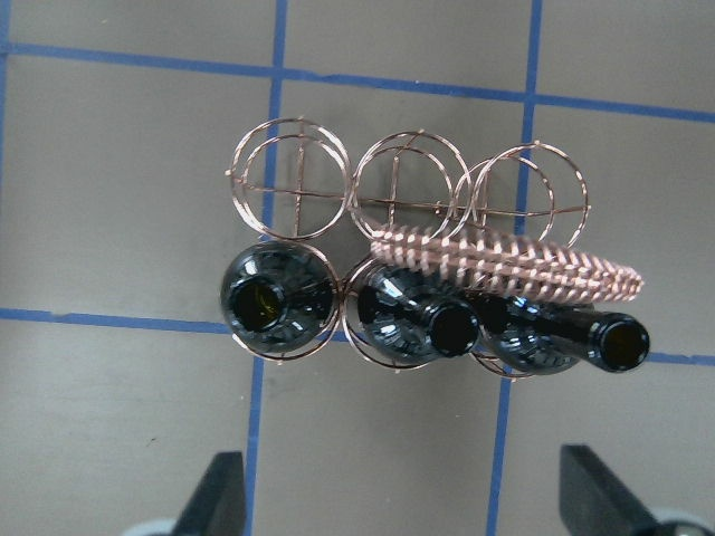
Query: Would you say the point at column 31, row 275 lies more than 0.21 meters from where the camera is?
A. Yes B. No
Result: A
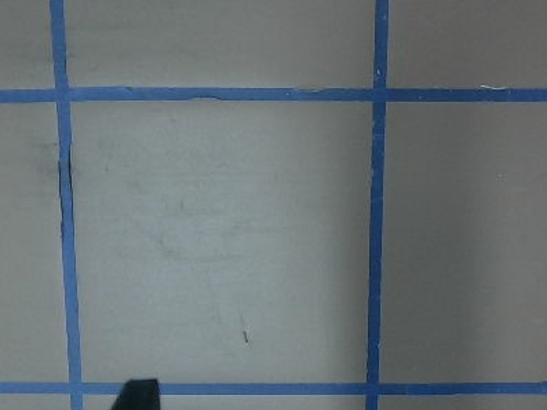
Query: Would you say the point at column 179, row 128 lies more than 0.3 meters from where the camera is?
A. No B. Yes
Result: B
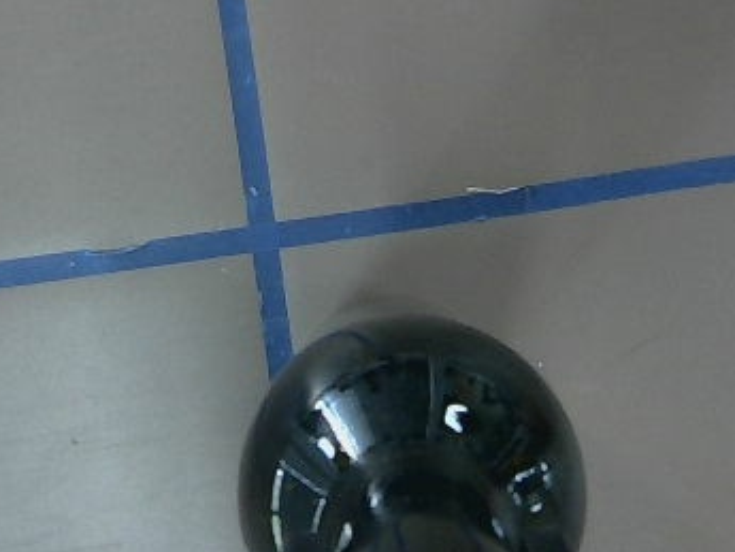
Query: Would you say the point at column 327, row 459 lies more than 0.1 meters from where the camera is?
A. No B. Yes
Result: B
